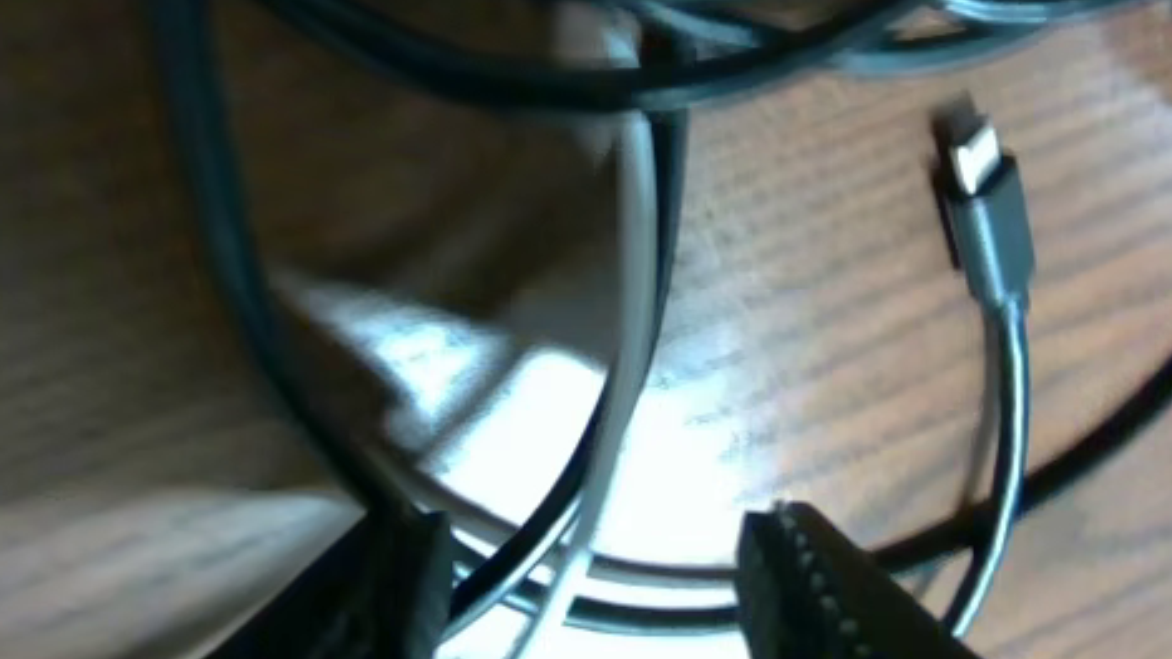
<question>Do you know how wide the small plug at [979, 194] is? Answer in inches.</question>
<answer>0.5 in</answer>
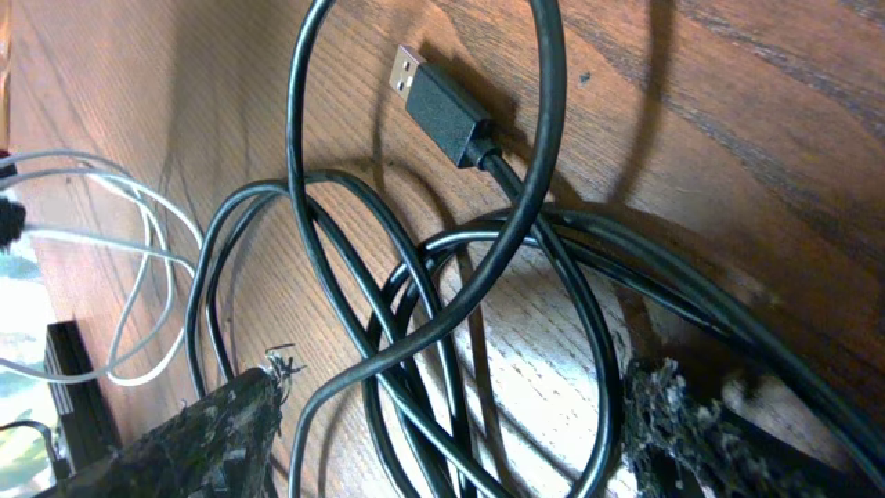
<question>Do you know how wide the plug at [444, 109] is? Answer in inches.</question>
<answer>0.6 in</answer>
